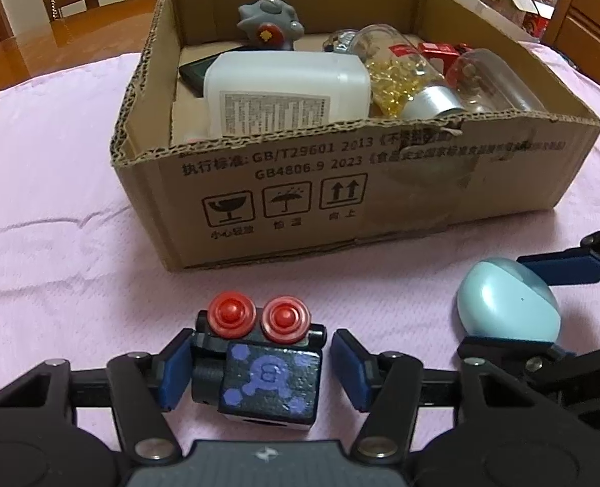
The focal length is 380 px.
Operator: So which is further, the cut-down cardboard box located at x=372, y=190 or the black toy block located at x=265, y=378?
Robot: cut-down cardboard box
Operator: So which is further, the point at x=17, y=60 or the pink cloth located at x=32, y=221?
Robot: point at x=17, y=60
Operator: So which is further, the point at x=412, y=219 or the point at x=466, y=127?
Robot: point at x=412, y=219
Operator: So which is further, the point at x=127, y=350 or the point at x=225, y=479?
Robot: point at x=127, y=350
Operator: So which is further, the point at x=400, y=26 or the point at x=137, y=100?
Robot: point at x=400, y=26
